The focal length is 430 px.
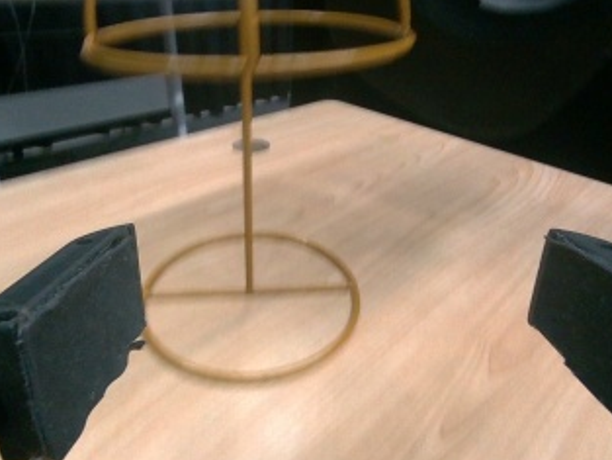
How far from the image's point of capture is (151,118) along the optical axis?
2.222 metres

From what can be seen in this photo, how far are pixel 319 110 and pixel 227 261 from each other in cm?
43.8

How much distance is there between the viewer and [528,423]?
233mm

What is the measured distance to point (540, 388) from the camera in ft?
0.832

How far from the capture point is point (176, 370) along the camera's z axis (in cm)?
25.5

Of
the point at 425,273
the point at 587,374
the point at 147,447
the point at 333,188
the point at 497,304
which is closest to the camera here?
the point at 587,374

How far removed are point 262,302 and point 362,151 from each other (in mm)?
317

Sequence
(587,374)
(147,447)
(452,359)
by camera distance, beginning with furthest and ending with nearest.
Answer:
(452,359) → (147,447) → (587,374)

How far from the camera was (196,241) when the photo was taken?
37.2 centimetres

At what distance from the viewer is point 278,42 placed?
2457 millimetres

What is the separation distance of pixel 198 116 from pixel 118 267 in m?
2.561

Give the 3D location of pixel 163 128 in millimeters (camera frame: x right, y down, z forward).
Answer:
(-751, -535, 2216)

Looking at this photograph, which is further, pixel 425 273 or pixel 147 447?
pixel 425 273

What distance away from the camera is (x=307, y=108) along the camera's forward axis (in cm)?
71.9

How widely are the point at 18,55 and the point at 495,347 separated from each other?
1971 mm

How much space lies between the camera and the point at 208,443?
0.217 meters

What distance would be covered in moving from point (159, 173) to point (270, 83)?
2312mm

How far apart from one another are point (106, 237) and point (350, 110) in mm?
679

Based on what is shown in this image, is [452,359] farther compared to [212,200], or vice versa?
[212,200]

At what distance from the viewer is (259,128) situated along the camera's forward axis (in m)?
0.628

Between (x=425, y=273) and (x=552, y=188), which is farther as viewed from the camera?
(x=552, y=188)

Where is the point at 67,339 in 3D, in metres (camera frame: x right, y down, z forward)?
(-0.038, 0.017, 0.066)

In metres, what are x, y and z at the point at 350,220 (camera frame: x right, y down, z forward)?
(0.043, -0.009, 0.412)
